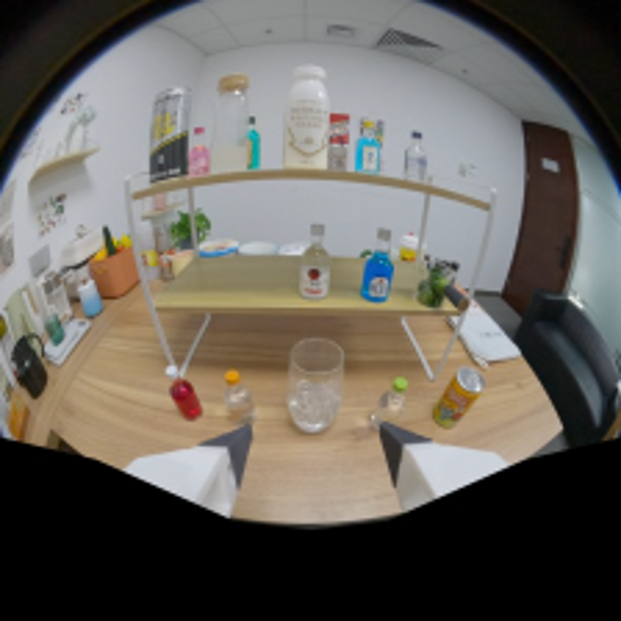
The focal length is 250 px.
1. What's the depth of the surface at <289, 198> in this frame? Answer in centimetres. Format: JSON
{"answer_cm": 187.9}
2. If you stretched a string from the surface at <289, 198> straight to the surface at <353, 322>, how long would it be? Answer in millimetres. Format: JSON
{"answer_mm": 1667}
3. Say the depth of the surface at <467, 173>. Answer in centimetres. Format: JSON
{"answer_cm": 167.7}
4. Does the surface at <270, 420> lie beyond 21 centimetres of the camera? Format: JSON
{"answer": true}
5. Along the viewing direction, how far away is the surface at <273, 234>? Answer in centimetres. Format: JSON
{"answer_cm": 204.9}
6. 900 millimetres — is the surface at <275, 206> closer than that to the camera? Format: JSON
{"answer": false}
